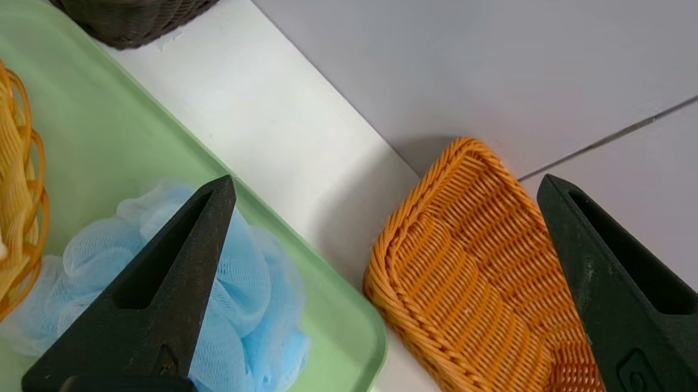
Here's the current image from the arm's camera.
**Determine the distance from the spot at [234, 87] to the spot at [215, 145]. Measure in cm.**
I'd say 6 cm.

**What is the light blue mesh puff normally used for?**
Washing the body

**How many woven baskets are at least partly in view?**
Three

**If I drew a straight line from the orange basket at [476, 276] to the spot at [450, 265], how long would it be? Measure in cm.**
My estimate is 4 cm.

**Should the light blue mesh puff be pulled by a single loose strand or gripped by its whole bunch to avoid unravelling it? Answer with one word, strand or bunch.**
Bunch

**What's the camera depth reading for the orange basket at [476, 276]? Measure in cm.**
Close to 41 cm.

